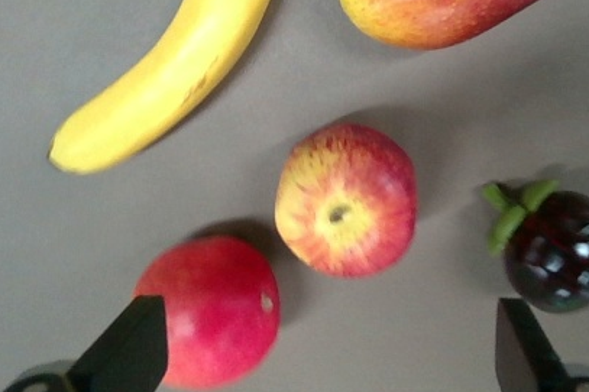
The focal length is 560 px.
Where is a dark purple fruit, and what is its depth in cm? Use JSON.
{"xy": [559, 239], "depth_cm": 26.8}
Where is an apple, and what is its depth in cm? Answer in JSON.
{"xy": [348, 185], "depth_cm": 25.4}
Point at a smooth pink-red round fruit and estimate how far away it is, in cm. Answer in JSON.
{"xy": [214, 282], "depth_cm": 27.6}
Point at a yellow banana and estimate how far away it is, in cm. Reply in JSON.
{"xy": [212, 29], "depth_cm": 26.6}
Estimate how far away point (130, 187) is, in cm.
32.8
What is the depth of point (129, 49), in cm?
30.9
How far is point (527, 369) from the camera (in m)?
0.12
